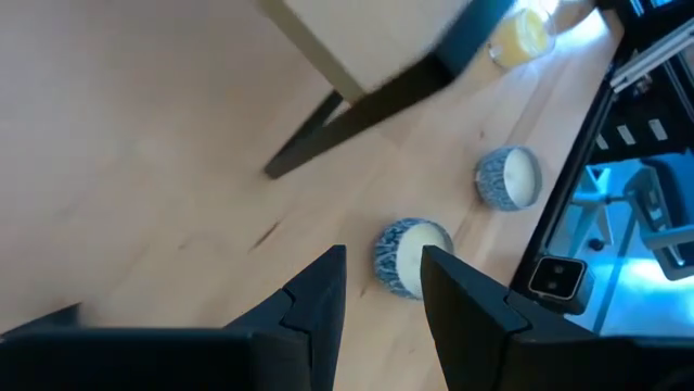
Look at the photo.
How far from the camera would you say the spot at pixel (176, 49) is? approximately 22.3cm
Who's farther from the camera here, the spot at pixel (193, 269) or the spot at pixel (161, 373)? the spot at pixel (193, 269)
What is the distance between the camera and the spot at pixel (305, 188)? approximately 25.9cm
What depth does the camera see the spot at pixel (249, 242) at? approximately 23.7cm
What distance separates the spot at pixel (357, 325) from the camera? approximately 27.2cm
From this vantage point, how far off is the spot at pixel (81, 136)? approximately 19.6cm
